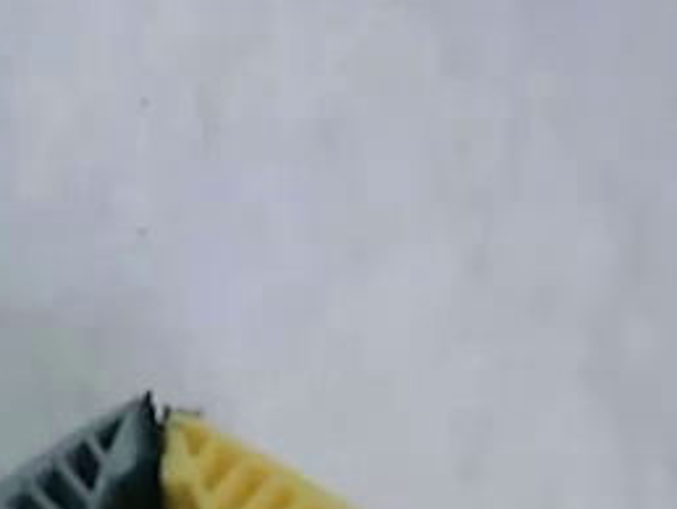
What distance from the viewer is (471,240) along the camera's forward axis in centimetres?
15.0

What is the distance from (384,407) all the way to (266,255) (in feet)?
0.080

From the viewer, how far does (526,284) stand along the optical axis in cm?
14.9

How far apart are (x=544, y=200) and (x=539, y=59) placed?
0.019 m

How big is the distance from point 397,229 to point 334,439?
0.028 meters

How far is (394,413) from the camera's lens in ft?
0.480

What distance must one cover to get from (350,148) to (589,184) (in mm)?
30

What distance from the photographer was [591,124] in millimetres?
153

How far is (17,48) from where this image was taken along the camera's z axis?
158 millimetres

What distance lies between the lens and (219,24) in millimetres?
157

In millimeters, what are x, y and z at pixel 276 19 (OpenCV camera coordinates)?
(-8, -31, 157)

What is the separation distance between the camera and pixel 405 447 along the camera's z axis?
0.477 ft

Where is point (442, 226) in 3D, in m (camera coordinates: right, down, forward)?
(0.013, -0.003, 0.151)

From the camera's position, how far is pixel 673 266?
149 millimetres

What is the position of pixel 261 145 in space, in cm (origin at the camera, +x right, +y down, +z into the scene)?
(-1.0, -1.4, 15.4)

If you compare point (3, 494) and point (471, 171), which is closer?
point (3, 494)

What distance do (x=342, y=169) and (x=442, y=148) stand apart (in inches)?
0.51

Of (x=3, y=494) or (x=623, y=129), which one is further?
(x=623, y=129)

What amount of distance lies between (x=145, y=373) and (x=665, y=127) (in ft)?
0.237

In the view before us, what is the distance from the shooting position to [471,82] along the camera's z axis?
0.155m
